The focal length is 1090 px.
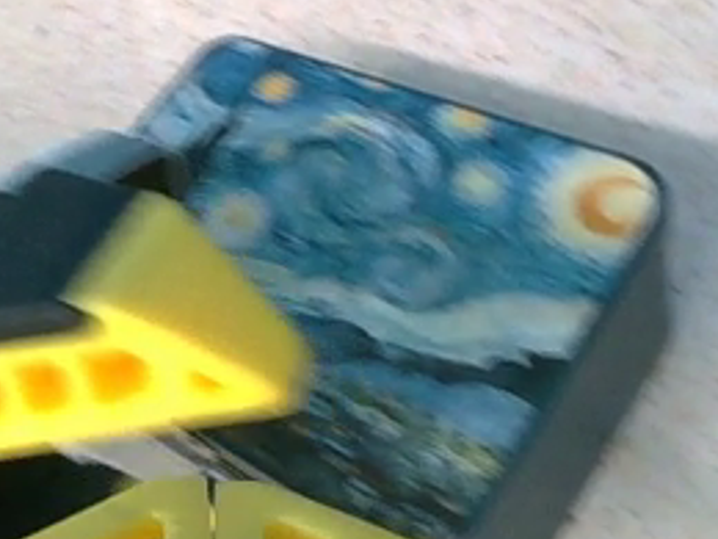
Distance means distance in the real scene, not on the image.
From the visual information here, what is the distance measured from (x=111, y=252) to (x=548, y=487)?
0.173m

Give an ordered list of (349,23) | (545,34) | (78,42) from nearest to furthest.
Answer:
(545,34), (349,23), (78,42)

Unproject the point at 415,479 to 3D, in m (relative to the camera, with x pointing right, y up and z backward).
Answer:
(0.013, -0.051, -0.279)

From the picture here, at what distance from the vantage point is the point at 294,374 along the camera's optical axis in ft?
0.589

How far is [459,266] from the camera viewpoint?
0.309m

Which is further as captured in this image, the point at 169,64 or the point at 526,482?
the point at 169,64

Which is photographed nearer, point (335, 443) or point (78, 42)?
point (335, 443)

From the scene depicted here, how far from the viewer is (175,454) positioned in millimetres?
384

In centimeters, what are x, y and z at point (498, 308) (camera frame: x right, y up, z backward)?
(3.6, -1.0, -29.9)

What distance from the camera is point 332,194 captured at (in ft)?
1.099

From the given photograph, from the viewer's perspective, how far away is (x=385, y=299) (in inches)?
12.19

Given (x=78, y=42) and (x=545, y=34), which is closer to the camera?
(x=545, y=34)

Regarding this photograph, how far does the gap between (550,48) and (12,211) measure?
305 mm

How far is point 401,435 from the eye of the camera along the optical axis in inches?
11.27

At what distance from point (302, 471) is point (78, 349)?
0.131m

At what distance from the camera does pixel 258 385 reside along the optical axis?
17.4 cm

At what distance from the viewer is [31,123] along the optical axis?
50.5 centimetres

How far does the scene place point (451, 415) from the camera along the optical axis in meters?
0.286

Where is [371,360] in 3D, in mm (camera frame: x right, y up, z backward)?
(2, -24, -300)

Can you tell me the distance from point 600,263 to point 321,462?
9.0cm

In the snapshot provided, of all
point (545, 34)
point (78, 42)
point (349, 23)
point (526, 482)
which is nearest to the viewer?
point (526, 482)

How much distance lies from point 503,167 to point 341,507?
0.110m

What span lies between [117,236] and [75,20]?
399 millimetres
